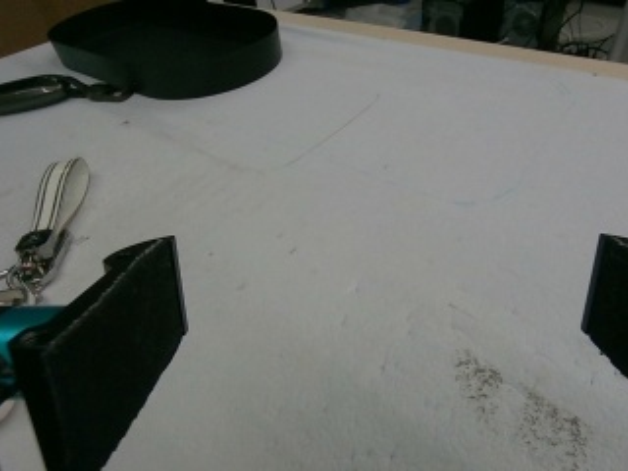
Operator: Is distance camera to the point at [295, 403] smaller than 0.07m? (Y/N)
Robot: N.
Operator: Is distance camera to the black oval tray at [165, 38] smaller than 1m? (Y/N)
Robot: Y.
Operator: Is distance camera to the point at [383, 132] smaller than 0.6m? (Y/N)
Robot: Y.
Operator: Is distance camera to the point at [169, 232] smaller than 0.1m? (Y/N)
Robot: N.
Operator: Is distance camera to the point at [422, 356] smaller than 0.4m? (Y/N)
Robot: Y.
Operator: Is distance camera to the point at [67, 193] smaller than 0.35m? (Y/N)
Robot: Y.
